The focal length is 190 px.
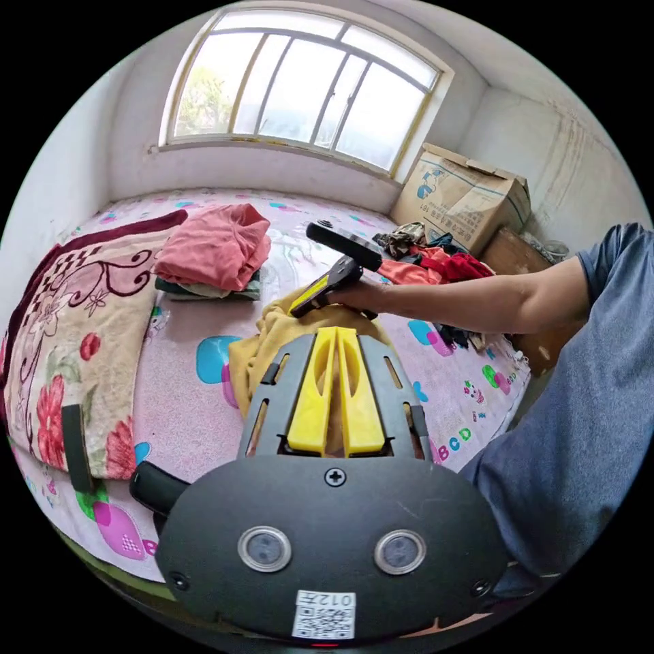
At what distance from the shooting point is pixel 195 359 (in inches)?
14.57

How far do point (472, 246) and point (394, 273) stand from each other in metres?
0.849

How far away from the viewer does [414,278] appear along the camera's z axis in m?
0.864

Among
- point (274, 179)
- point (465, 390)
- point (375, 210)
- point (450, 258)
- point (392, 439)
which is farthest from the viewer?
point (375, 210)

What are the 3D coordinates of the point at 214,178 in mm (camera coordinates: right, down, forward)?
(-979, -1320, 1151)

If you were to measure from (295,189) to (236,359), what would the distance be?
1797 mm

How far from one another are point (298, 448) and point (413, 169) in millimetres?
2438

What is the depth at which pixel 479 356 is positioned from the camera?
73.4 cm

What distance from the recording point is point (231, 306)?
496 mm

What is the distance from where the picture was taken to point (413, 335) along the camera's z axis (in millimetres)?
662

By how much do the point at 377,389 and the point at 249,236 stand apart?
21.81 inches

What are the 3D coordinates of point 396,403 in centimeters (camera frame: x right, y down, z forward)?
(2.8, 3.0, 7.5)

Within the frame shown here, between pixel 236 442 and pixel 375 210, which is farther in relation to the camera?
pixel 375 210

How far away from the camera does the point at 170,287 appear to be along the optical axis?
409 mm

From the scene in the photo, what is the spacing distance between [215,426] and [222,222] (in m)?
0.546

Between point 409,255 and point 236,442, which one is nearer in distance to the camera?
point 236,442

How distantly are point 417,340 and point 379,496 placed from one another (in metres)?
0.683

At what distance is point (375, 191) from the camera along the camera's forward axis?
5.568 ft

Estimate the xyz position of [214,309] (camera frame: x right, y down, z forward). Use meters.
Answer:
(-0.314, -0.061, 0.469)

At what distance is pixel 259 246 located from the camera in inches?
20.62

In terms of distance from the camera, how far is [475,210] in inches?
39.69

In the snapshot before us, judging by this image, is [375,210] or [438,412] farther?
[375,210]

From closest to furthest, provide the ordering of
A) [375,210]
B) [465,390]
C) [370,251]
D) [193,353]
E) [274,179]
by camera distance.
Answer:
[370,251], [193,353], [465,390], [274,179], [375,210]
